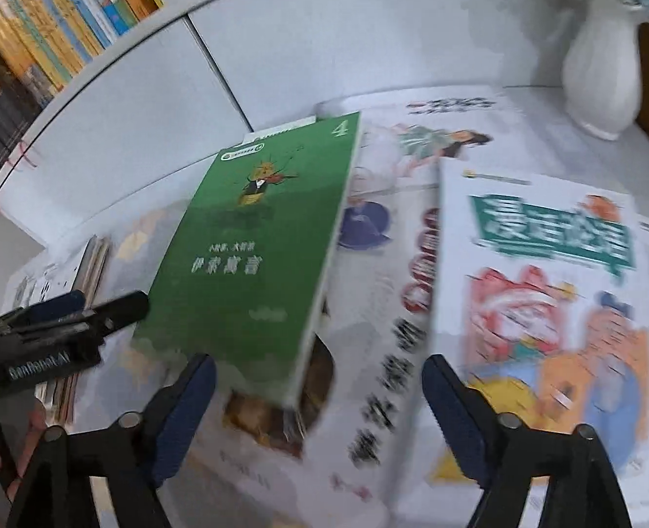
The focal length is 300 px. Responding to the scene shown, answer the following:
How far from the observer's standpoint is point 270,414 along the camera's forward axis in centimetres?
15.0

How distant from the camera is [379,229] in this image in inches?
7.63

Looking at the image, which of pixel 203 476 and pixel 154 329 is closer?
pixel 203 476

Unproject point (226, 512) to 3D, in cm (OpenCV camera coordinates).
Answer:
(-5.5, 14.2, 12.2)

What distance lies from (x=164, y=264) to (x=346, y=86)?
0.279 metres

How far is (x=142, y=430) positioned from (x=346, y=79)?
0.364 m

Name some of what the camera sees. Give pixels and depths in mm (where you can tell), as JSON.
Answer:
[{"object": "orange cartoon cover", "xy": [552, 317], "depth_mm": 127}, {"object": "white vase", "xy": [603, 58]}]

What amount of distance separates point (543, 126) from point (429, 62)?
153 mm

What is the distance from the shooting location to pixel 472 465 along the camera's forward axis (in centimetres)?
6.1

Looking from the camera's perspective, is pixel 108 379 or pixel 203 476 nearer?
pixel 203 476

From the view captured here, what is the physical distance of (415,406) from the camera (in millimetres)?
131

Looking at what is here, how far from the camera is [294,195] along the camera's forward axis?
0.218 m

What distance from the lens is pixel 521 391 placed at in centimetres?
11.5

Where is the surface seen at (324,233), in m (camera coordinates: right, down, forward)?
(0.000, -0.019, 0.187)

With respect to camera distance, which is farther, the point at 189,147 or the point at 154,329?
the point at 189,147

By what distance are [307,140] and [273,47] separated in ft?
0.432

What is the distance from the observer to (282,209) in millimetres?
215

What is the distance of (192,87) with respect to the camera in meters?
0.282
